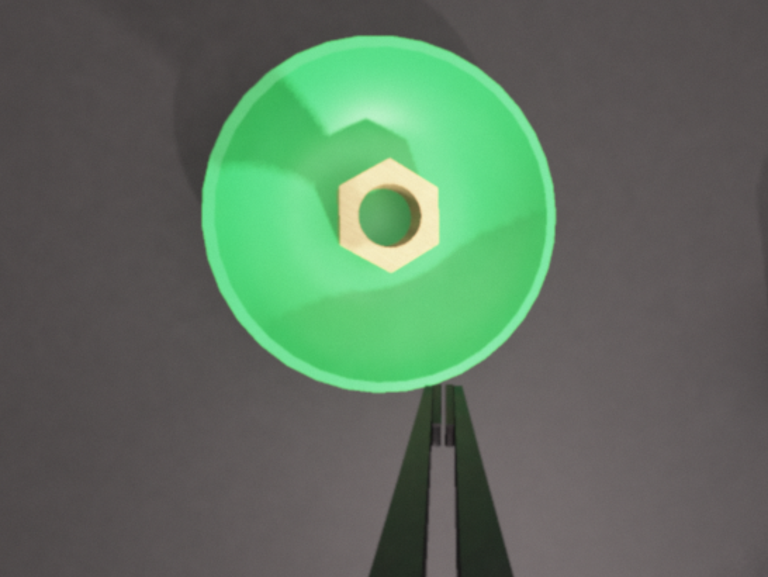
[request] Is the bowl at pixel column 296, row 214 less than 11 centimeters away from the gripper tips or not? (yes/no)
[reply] Yes.
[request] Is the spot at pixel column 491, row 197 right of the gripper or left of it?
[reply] Right.
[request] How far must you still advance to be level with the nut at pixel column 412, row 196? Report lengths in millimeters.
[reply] 50 millimeters.
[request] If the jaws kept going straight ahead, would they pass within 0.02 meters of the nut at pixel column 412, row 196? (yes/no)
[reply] No.
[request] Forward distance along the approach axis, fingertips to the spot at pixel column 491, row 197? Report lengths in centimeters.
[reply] 6.6 centimeters.
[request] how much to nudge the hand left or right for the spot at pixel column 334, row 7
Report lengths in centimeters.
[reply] Left: 3.9 centimeters.
